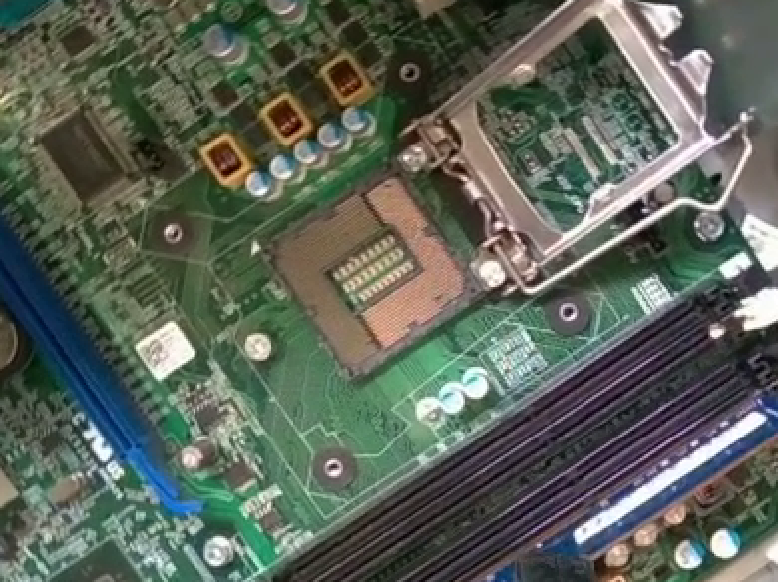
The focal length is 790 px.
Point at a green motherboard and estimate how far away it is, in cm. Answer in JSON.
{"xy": [128, 124], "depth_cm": 20.5}
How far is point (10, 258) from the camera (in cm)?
19.7
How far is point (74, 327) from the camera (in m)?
0.205
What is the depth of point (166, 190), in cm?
20.7
